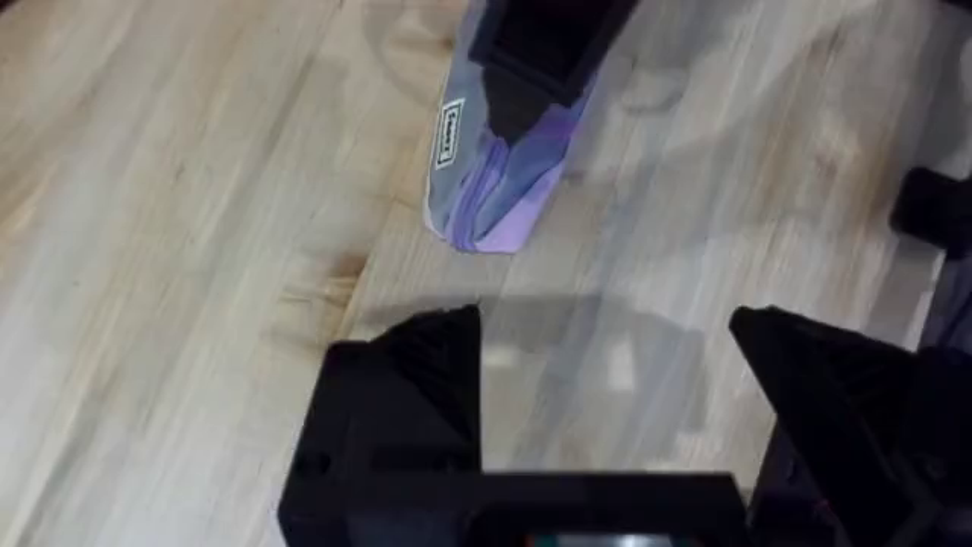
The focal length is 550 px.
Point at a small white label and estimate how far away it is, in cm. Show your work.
Position in the image: (447, 143)
Opposite edges: (443, 165), (453, 101)
Size in the image = √((453 − 443)² + (165 − 101)²) = 65 px
Physical size ≈ 3.9 cm
Distance = focal length × physical size ÷ size in the image = 550 × 3.9 ÷ 65 = 33.0 cm
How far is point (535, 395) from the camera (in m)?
0.361
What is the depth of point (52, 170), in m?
0.385
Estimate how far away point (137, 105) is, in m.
0.390
